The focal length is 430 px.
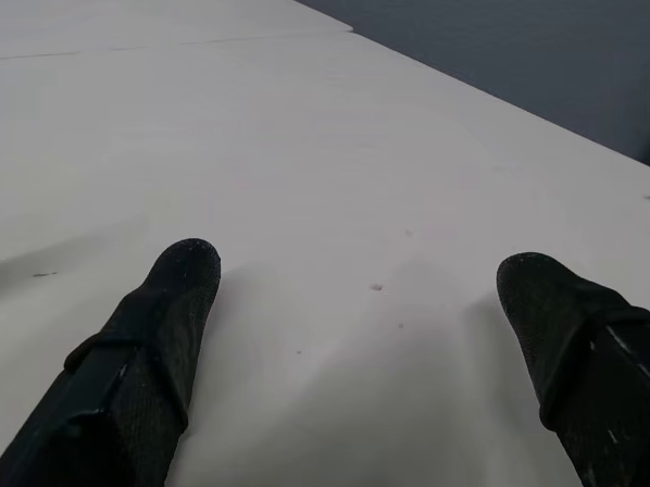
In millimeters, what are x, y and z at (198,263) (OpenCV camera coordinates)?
(-27, 4, 90)

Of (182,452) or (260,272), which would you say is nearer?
(182,452)

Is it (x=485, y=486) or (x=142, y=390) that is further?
(x=485, y=486)

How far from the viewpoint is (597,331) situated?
68 millimetres

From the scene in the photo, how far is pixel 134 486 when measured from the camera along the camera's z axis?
0.06 m

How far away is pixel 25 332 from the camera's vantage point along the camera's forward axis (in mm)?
102

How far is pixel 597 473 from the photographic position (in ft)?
0.22

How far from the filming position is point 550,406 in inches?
3.04

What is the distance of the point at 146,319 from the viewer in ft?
0.22

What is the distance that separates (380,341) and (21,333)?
0.295ft

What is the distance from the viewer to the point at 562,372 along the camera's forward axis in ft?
0.24

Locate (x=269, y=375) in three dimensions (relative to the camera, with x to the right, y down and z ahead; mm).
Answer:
(-13, 32, 102)

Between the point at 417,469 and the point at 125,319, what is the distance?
65 mm

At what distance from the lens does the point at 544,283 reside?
0.09 metres

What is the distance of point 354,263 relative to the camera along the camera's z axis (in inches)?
5.43

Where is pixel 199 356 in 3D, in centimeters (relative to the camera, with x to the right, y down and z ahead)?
(-3.1, 2.7, 10.4)

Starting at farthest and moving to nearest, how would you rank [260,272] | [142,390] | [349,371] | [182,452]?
[260,272]
[349,371]
[182,452]
[142,390]

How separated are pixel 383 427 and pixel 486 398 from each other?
27 mm

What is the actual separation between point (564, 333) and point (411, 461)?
0.135 feet

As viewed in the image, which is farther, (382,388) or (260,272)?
(260,272)

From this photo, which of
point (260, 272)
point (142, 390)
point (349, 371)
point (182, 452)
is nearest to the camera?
point (142, 390)

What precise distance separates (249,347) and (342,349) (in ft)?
0.08

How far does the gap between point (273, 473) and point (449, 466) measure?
0.04 m
